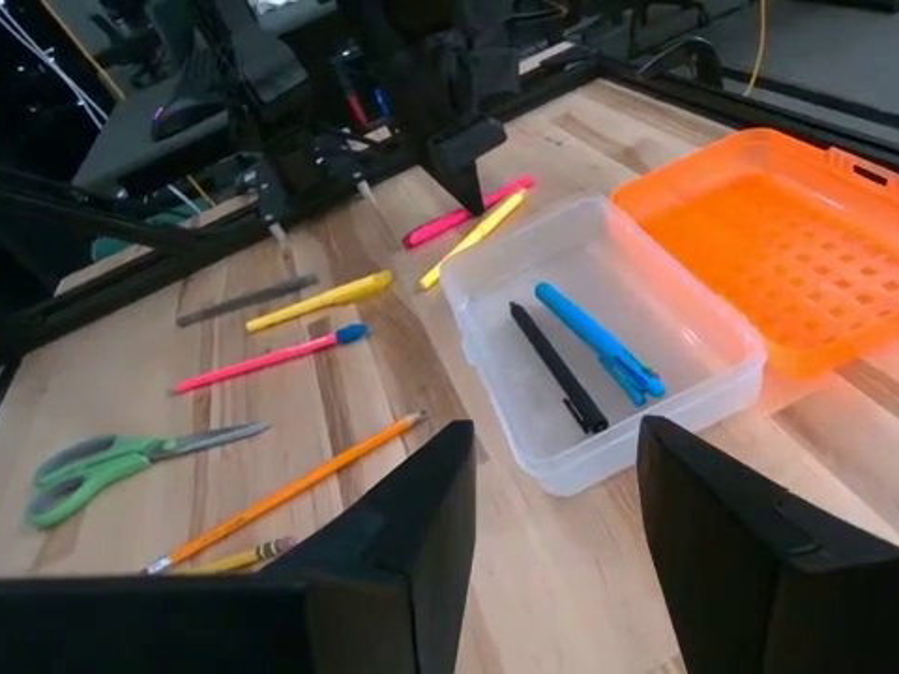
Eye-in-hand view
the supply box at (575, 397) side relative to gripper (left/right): right
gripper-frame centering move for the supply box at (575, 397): 34 mm right, then 95 mm down
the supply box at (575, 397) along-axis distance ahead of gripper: 211 mm
